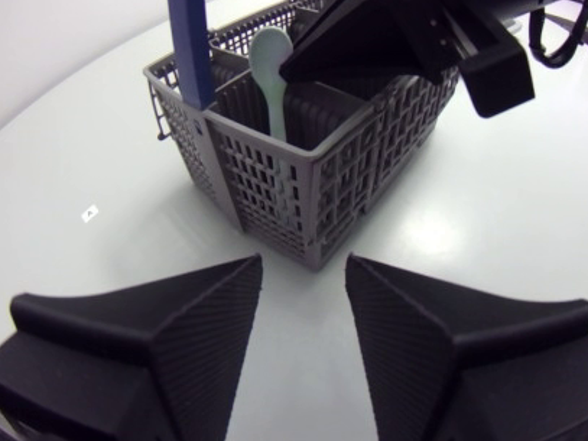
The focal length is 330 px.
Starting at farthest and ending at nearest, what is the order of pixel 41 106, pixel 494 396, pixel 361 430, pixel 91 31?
1. pixel 91 31
2. pixel 41 106
3. pixel 361 430
4. pixel 494 396

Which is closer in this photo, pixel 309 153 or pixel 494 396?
pixel 494 396

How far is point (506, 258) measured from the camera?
0.720 feet

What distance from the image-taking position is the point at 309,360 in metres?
0.195

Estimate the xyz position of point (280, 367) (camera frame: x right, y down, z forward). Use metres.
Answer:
(-0.009, 0.094, 0.194)

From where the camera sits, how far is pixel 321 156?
13.5cm

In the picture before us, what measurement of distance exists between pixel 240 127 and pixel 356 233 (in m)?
0.135

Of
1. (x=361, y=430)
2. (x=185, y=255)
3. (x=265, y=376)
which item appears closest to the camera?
(x=361, y=430)

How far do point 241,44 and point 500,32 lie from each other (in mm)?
214

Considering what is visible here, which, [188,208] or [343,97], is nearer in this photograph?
[343,97]

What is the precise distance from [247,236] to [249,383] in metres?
0.111

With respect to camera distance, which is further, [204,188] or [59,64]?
[59,64]

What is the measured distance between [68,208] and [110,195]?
5.4cm

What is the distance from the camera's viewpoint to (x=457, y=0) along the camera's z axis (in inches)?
3.48

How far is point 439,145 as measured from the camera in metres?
0.293

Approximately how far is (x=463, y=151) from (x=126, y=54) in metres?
0.552

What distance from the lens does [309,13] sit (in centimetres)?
24.9

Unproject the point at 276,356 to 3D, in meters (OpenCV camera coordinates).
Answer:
(-0.011, 0.088, 0.198)

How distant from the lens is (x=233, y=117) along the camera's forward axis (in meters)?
0.181

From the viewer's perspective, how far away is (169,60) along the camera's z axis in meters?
0.198

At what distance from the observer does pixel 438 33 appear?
107 millimetres

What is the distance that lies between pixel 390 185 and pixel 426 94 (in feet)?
0.293

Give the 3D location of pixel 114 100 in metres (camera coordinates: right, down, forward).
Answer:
(-0.251, -0.159, 0.384)
